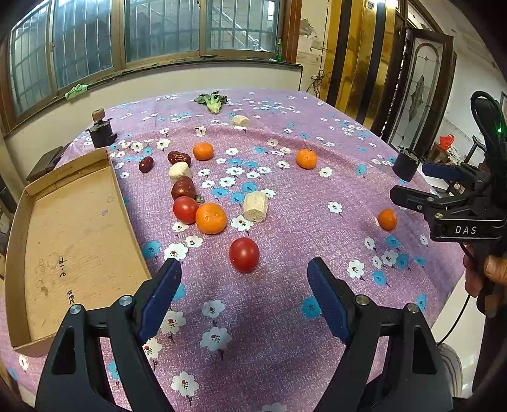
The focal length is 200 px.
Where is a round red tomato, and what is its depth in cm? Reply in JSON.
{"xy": [244, 254], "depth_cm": 17.1}
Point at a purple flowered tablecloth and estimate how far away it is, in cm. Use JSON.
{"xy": [285, 196], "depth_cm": 26.4}
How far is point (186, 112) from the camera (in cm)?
49.1
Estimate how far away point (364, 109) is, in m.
1.22
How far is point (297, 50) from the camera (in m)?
1.12
